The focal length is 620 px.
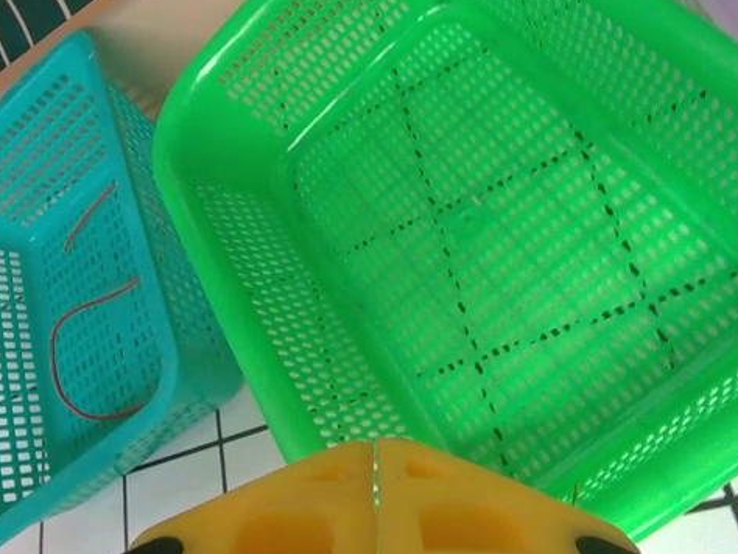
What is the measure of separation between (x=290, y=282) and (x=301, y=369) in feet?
0.252

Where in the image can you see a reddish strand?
(55, 335)

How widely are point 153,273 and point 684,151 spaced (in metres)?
0.300

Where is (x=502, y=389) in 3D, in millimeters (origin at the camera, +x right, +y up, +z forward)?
(75, -63, 351)

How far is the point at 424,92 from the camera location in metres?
0.428

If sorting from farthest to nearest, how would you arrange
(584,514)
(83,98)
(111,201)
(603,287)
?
(111,201) > (83,98) > (603,287) > (584,514)

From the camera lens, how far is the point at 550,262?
0.355 metres

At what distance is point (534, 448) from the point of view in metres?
0.335

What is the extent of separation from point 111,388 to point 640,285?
1.345ft

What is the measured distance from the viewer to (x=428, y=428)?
365 mm

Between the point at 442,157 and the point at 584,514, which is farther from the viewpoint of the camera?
the point at 442,157

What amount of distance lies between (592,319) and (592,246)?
0.041m

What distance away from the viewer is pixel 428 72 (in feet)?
1.410

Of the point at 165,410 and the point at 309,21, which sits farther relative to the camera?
the point at 309,21

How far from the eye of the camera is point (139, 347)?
50.5cm

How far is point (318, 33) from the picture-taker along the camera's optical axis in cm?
42.3

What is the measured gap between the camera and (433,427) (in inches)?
14.38

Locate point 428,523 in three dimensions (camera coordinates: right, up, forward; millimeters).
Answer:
(7, -28, 70)
